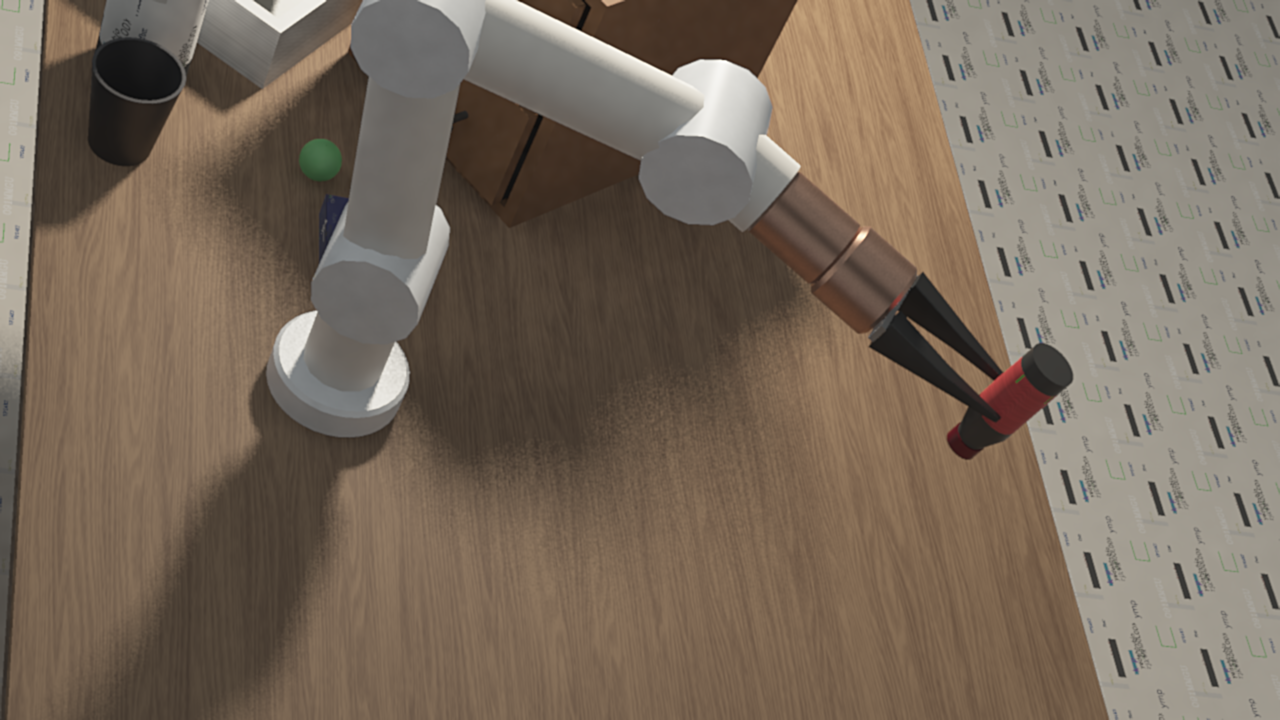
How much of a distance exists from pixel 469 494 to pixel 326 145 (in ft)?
1.26

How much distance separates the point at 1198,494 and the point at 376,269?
7.249ft

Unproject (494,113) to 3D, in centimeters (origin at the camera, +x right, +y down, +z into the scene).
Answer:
(-13.6, -23.1, 229.2)

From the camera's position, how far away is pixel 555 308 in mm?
2305

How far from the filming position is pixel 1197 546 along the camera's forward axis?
3791 mm

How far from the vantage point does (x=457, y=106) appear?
2327mm

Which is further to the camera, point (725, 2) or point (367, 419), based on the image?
point (725, 2)

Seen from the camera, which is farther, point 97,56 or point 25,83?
point 25,83

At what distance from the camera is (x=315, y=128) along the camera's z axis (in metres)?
2.35

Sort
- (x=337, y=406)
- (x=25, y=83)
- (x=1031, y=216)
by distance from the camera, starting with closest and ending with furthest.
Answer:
(x=337, y=406) → (x=25, y=83) → (x=1031, y=216)

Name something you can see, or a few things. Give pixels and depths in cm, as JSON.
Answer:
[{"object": "ball", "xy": [320, 160], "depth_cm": 227.7}, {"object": "bottle", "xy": [1013, 400], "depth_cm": 197.4}]

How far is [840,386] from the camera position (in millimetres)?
2368

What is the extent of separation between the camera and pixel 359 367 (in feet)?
6.83

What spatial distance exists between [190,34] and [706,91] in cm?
55.8

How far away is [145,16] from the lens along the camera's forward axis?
2.21 meters

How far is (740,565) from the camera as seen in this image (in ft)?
7.14

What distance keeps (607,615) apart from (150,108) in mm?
605

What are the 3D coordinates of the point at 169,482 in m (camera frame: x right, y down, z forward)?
(-0.389, 0.101, 2.021)
